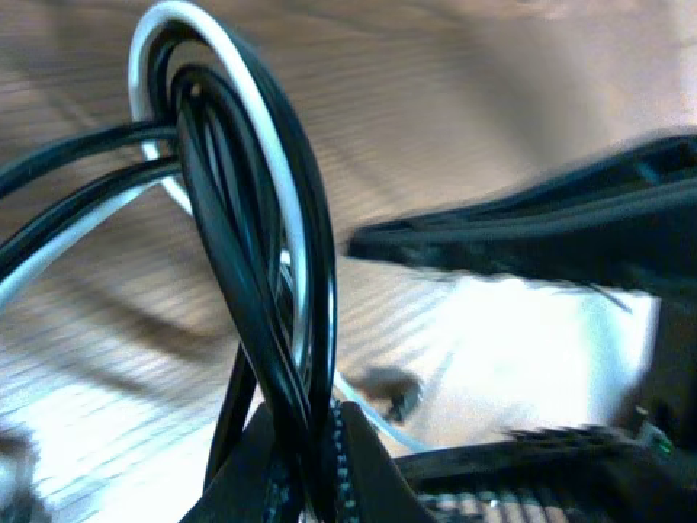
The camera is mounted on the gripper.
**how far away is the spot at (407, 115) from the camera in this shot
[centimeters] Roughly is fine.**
28 centimeters.

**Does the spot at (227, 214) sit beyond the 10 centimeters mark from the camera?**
Nope.

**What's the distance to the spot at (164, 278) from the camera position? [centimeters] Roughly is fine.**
17 centimeters.

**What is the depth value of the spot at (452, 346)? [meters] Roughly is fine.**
0.29 meters.

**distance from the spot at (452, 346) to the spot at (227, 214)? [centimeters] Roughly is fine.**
23 centimeters.

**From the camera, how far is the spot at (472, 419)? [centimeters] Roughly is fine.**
30 centimeters.

